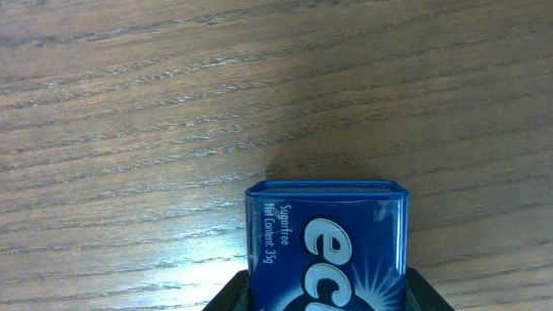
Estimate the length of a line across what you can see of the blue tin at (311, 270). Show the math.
True span ~ 3.6 cm
Opposite edges: (249, 270), (405, 270)
Span in the image = 405 - 249 = 156 px
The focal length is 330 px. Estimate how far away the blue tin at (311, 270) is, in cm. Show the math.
Distance from the camera = focal length * true span / span in the image = 330 * 3.6 / 156 = 7.6 cm
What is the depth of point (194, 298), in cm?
10.4
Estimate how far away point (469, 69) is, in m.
0.091
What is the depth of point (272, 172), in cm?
9.7
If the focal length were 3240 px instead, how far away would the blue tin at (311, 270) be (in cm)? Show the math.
Distance from the camera = focal length * true span / span in the image = 3240 * 3.6 / 156 = 74.8 cm
